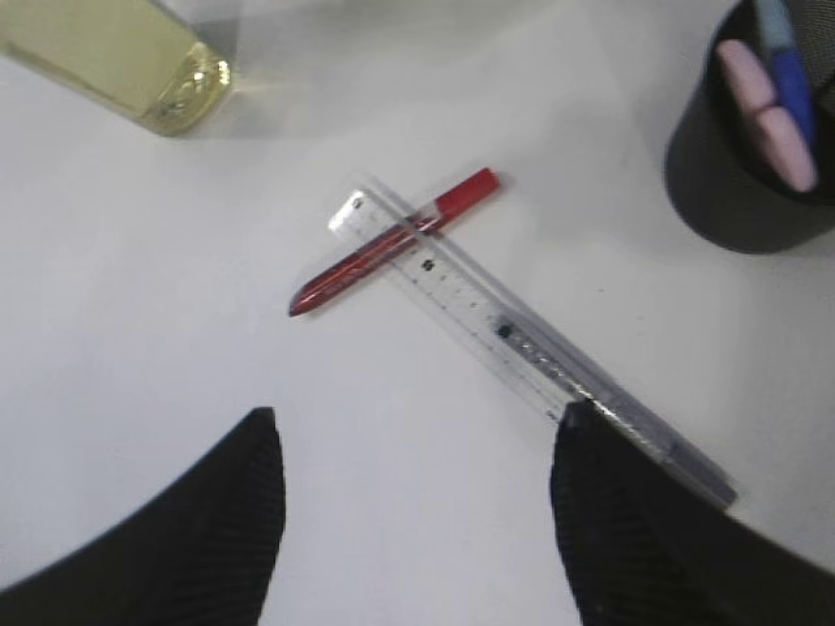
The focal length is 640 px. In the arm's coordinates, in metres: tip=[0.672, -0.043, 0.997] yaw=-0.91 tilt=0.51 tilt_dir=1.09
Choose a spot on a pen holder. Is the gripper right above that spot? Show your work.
Pen holder: at (723, 189)
Where the gripper would land: (495, 351)
Offset right in the picture ≈ 0.089 m
Offset up in the picture ≈ 0.065 m
Picture right, in the arm's axes = (cos(yaw), sin(yaw)) = (cos(-0.91), sin(-0.91)) = (0.614, -0.790)
Picture up, in the arm's axes = (-sin(yaw), cos(yaw)) = (0.790, 0.614)
Move = offset right × picture right + offset up × picture up = 0.089 × (0.614, -0.790) + 0.065 × (0.790, 0.614) = (0.106, -0.030) m
New position = tip + move = (0.672, -0.043) + (0.106, -0.030) = (0.778, -0.073) m
Distance to move = √(0.106² + (-0.030)²) = 0.110 m
Lined up (within 0.02 m)? 0.110 ≥ 0.02, so no
